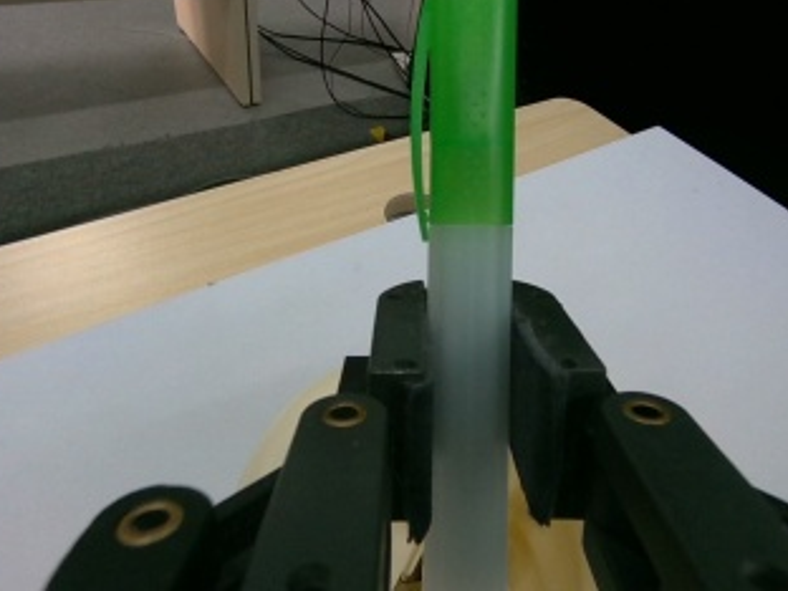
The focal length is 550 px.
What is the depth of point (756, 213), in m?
0.41
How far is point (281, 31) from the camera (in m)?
1.97
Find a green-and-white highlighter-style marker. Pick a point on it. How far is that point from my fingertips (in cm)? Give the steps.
Where the fingertips would meet: pixel (466, 319), depth ≈ 11.2 cm
Green-and-white highlighter-style marker: pixel (465, 39), depth ≈ 8.8 cm
Forward = object depth - fingertip depth = 8.8 - 11.2 = -2.4 cm
Right of the fingertips ≈ -0.2 cm
Down from the fingertips ≈ -4.7 cm
Total distance = sqrt(forward^2 + right^2 + down^2) = sqrt((-2.4)^2 + (-0.2)^2 + (-4.7)^2) = 5.3 cm
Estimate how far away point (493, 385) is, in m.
0.09
